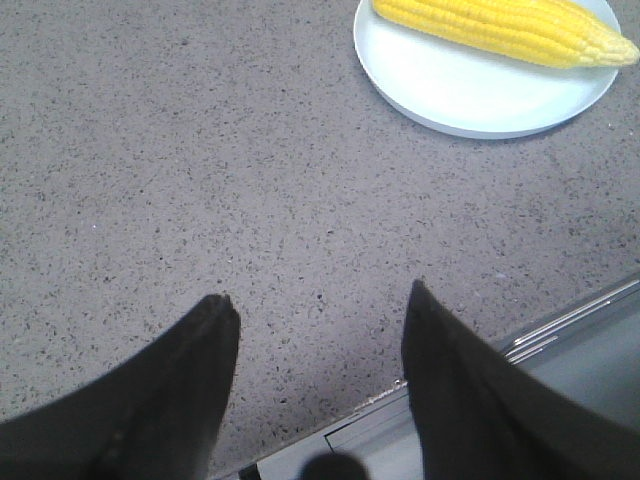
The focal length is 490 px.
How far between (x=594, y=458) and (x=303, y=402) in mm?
208

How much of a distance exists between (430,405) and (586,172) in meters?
0.258

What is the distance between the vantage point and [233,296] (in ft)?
0.930

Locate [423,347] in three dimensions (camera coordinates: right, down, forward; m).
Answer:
(0.023, 0.029, 0.111)

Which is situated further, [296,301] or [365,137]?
[365,137]

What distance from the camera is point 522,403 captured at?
0.244ft

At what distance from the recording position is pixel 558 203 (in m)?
0.299

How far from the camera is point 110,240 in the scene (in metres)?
0.306

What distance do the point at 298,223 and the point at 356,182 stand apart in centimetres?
4.7

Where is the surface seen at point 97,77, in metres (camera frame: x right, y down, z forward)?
(-0.168, -0.106, 0.372)

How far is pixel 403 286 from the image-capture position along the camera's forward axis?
280 millimetres

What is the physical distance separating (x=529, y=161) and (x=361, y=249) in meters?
0.124

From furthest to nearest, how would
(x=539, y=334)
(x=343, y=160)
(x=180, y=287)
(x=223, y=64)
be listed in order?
(x=223, y=64), (x=343, y=160), (x=180, y=287), (x=539, y=334)

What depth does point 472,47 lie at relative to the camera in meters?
0.359

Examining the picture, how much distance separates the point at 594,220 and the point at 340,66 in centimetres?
19.9

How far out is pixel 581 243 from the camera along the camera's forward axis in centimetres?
28.7

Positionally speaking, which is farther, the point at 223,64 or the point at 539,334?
the point at 223,64

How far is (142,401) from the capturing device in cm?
7.3

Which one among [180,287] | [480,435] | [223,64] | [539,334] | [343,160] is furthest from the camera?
[223,64]

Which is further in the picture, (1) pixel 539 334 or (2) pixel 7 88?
(2) pixel 7 88

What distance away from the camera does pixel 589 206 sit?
0.297 meters

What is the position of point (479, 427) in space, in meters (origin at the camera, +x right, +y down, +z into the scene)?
(0.026, 0.034, 0.081)

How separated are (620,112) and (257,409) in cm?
29.6
